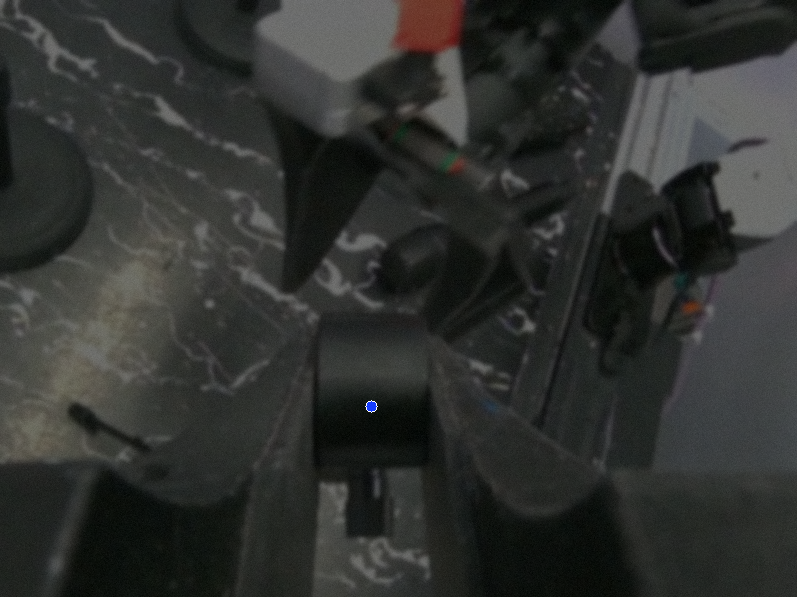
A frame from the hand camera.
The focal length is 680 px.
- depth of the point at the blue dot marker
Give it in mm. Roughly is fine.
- 121 millimetres
